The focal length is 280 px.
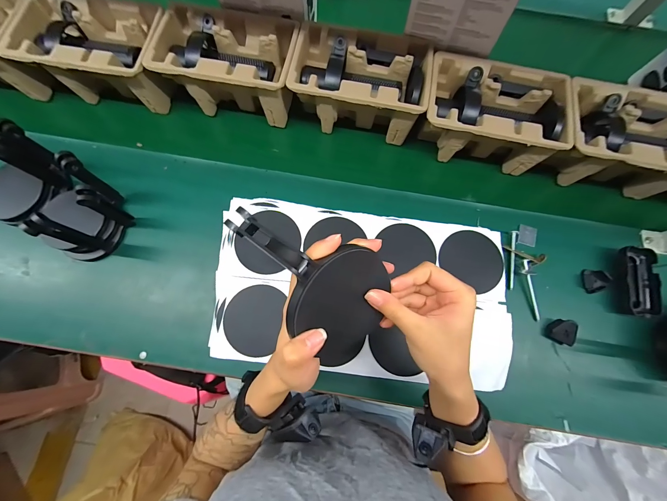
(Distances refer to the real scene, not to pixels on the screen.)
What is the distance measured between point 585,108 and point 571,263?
26.1 centimetres

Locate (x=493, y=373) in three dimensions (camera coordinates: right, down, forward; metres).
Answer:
(0.220, 0.170, 0.387)

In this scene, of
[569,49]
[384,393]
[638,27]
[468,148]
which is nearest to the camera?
[384,393]

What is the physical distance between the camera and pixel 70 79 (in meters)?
0.481

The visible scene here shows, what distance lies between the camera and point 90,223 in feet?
1.667

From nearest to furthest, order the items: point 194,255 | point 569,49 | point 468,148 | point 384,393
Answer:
point 384,393
point 194,255
point 468,148
point 569,49

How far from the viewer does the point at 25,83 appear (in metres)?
0.495

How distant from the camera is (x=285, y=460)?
28.7 cm

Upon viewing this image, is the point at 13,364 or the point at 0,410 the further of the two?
the point at 13,364

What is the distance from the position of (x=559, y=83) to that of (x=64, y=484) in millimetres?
1726

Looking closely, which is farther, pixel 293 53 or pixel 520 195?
pixel 520 195

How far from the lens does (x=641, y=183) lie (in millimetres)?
478

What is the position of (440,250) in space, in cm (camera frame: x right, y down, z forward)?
(15.8, 0.0, 41.7)

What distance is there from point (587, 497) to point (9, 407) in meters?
1.546

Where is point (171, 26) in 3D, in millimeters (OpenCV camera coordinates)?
(-272, -377, 473)

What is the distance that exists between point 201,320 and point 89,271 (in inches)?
8.17

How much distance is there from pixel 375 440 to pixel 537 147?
479mm

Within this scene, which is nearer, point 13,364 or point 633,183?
point 633,183

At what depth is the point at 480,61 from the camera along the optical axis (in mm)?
469

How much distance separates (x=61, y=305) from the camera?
43.4 cm

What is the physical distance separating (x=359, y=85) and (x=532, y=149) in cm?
29.0

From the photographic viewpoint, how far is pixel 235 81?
1.441ft

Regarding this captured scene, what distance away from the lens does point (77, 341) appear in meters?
0.422
